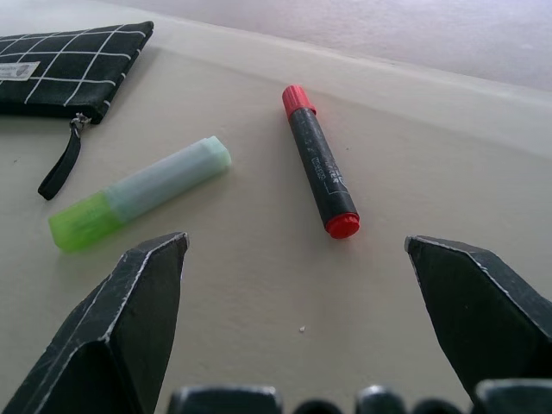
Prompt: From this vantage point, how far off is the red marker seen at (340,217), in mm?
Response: Roughly 162 mm.

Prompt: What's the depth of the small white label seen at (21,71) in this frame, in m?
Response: Somewhere near 0.284 m.

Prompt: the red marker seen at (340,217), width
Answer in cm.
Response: Somewhere near 1.7 cm.

